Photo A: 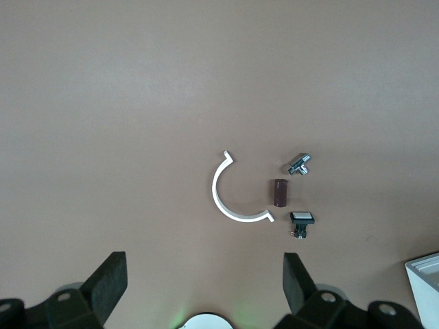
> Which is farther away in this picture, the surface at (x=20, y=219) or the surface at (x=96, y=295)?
The surface at (x=20, y=219).
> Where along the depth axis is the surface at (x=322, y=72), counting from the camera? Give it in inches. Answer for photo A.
Approx. 22.6in.
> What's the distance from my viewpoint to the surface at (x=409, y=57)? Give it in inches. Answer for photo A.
Approx. 22.1in.
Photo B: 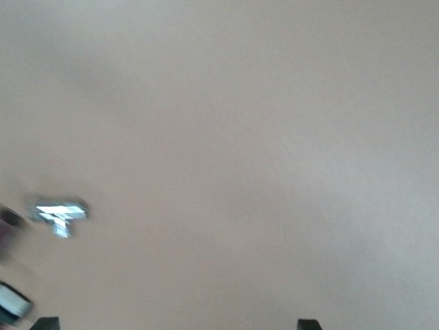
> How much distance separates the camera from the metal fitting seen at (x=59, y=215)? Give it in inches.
Approx. 16.6in.
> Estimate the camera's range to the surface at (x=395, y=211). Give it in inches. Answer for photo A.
Approx. 24.9in.
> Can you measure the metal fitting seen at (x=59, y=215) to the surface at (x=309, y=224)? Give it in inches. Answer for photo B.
Approx. 10.8in.
